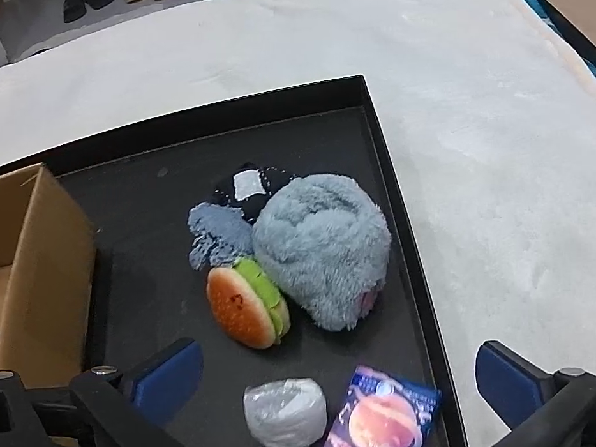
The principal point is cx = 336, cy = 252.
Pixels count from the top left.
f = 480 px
Question: Can you work out the 3D position of the plush hamburger relative to the camera? Please use x right, y down, z forward and give the numbers in centimetres.
Answer: [-5.2, 4.0, 26.2]

Question: so where's the fluffy light-blue plush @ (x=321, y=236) relative to the camera? x, y, z please, in centimetres, axes x right, y down, z forward.
Answer: [-1.1, 0.3, 26.1]

